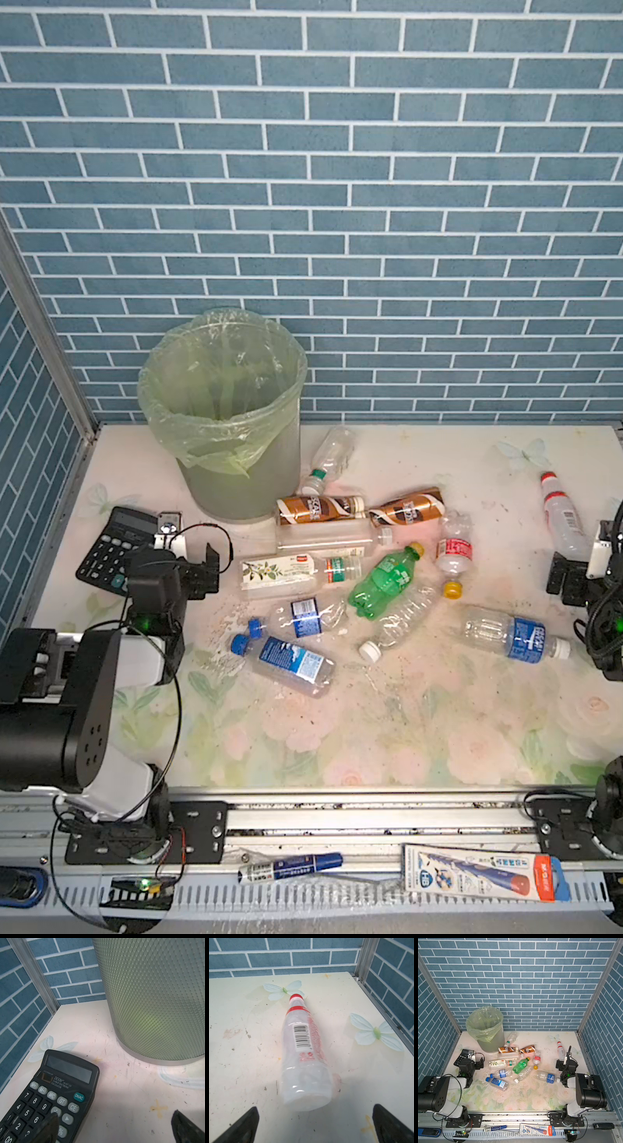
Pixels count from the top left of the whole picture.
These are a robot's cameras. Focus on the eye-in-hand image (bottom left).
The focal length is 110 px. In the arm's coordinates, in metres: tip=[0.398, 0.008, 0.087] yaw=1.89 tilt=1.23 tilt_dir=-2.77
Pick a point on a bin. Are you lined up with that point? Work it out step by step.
Bin: pixel (167, 1000)
Where the gripper would land if lowered vertically: (121, 1135)
Error right in the image ~ 0.064 m
Error up in the image ~ 0.092 m
Image right, in the arm's axes = (cos(yaw), sin(yaw)) = (cos(1.89), sin(1.89)) = (-0.314, 0.949)
Image up, in the arm's axes = (-sin(yaw), cos(yaw)) = (-0.949, -0.314)
Move = error right * image right + error up * image up = 0.064 * (-0.314, 0.949) + 0.092 * (-0.949, -0.314) = (-0.107, 0.032) m
New position = tip + move = (0.398, 0.008) + (-0.107, 0.032) = (0.291, 0.040) m
Length of the move = sqrt((-0.107)**2 + 0.032**2) = 0.112 m
Lined up (within 0.02 m)? 0.112 >= 0.02, so no
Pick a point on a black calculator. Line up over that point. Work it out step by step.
Black calculator: pixel (47, 1098)
Where the gripper would land if lowered vertically: (121, 1135)
Error right in the image ~ -0.110 m
Error up in the image ~ 0.045 m
Image right, in the arm's axes = (cos(yaw), sin(yaw)) = (cos(1.89), sin(1.89)) = (-0.314, 0.949)
Image up, in the arm's axes = (-sin(yaw), cos(yaw)) = (-0.949, -0.314)
Move = error right * image right + error up * image up = -0.110 * (-0.314, 0.949) + 0.045 * (-0.949, -0.314) = (-0.008, -0.119) m
New position = tip + move = (0.398, 0.008) + (-0.008, -0.119) = (0.390, -0.111) m
Length of the move = sqrt((-0.008)**2 + (-0.119)**2) = 0.119 m
Already lined up (within 0.02 m)? 0.119 >= 0.02, so no
